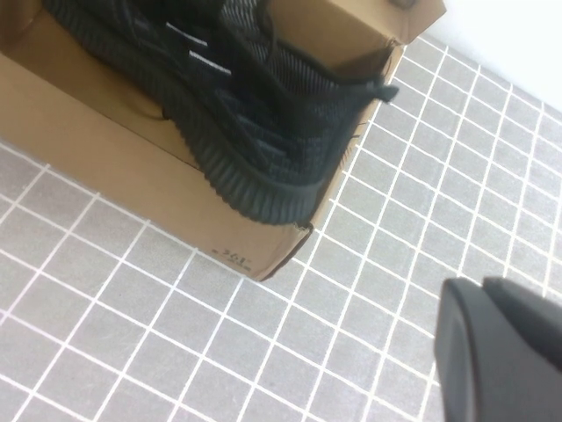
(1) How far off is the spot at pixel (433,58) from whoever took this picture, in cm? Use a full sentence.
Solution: The estimated depth of the spot at pixel (433,58) from the camera is 66.6 centimeters.
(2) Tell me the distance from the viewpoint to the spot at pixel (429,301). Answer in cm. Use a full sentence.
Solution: Seen from the camera, the spot at pixel (429,301) lies at a depth of 51.3 centimeters.
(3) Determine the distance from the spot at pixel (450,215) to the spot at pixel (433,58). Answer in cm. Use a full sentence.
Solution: The Euclidean distance from the spot at pixel (450,215) to the spot at pixel (433,58) measures 22.1 centimeters.
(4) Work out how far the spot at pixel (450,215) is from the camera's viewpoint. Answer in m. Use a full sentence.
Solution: The z-distance from the camera to the spot at pixel (450,215) is 0.567 meters.
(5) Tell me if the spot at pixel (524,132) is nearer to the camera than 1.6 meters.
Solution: Yes.
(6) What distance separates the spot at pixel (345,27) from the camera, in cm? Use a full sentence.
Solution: In this image, the depth of the spot at pixel (345,27) is roughly 46.6 centimeters.
